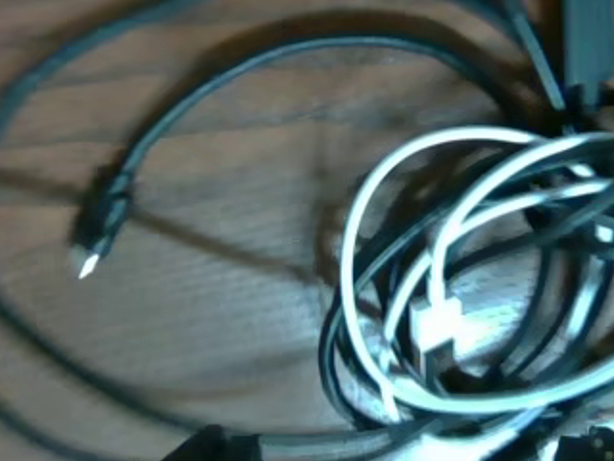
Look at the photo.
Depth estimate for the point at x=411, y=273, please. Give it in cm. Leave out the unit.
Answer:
17.2
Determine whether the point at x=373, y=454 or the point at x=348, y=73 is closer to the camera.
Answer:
point at x=348, y=73
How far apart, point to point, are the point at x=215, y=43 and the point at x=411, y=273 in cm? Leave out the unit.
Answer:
8.1
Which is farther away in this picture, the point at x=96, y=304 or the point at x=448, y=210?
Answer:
point at x=96, y=304
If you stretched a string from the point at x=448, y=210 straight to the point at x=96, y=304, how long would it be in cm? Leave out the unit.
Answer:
10.9
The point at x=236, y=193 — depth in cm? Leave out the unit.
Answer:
18.6
